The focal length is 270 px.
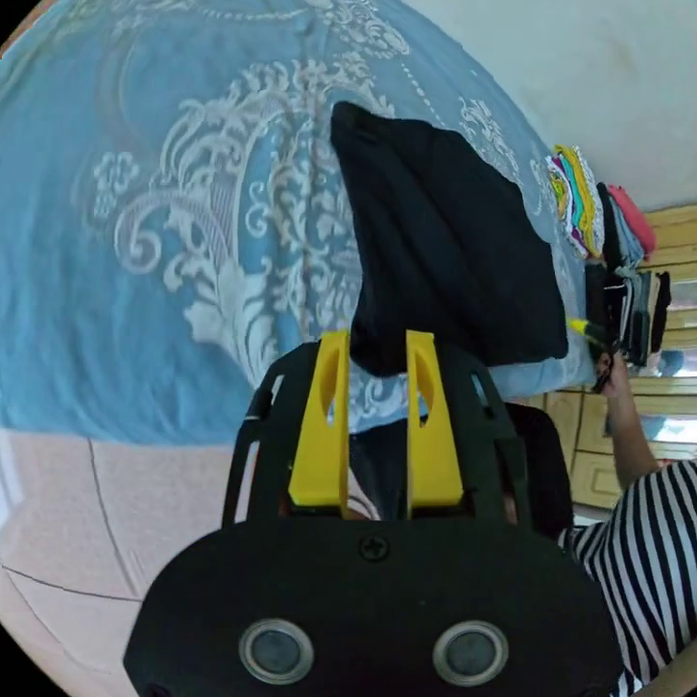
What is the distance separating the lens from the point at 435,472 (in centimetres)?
6.6

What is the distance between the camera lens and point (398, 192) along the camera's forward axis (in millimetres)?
246

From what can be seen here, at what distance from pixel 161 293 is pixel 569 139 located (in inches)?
52.92

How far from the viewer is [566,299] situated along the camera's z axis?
60.7cm

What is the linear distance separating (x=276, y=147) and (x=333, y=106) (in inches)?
4.19

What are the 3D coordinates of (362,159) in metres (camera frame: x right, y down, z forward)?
(0.010, -0.189, 0.232)

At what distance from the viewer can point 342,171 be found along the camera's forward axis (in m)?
0.228

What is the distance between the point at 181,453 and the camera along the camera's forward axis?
570mm

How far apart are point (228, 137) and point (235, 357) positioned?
0.182 m

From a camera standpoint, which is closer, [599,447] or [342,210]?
[342,210]

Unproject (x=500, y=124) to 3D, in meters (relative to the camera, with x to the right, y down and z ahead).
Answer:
(0.366, -0.565, 0.459)

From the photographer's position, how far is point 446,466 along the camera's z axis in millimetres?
66

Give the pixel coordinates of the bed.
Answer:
(102,211)

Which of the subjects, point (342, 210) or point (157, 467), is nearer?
point (342, 210)

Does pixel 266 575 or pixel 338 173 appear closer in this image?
pixel 266 575

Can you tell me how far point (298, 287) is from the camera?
0.206 metres

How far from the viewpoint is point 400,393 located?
258 millimetres

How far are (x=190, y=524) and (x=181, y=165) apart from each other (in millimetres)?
784
